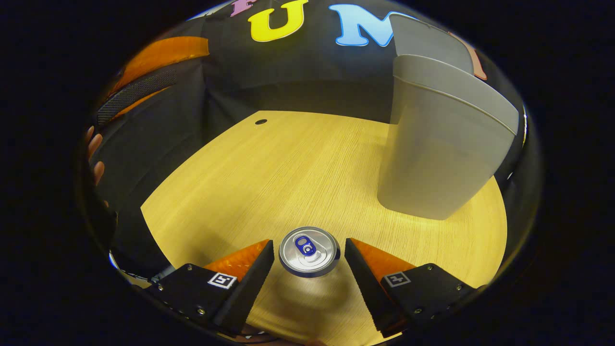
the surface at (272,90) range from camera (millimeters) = 571
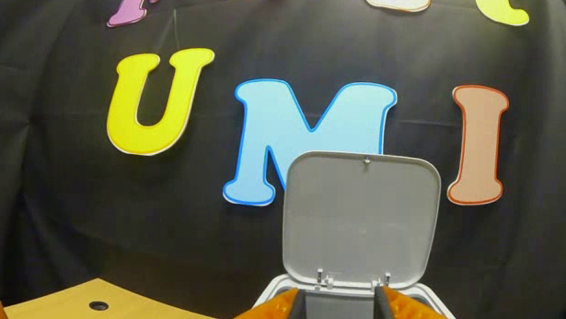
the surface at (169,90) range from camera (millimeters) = 654
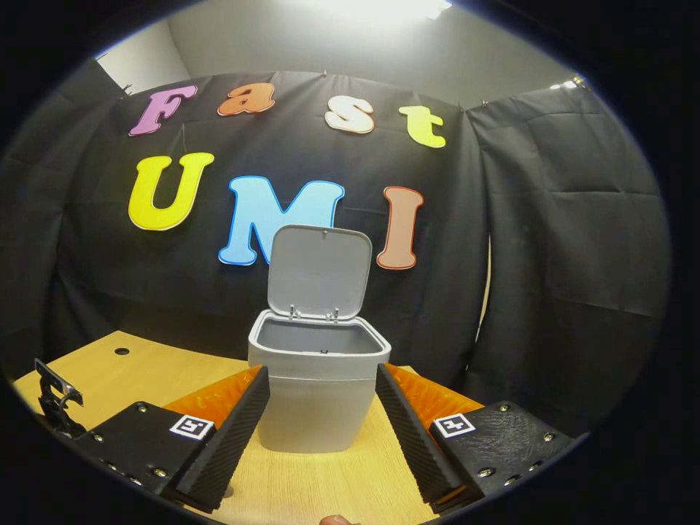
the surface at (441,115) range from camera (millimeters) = 783
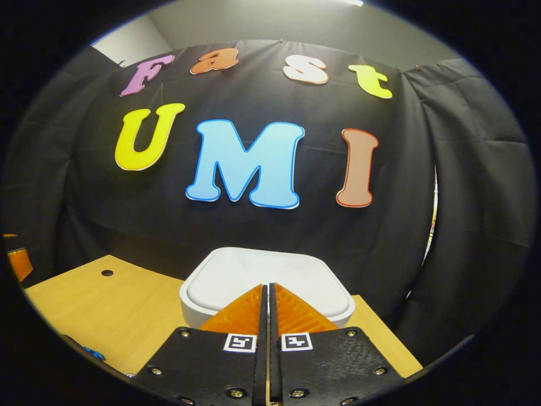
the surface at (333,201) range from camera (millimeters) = 549
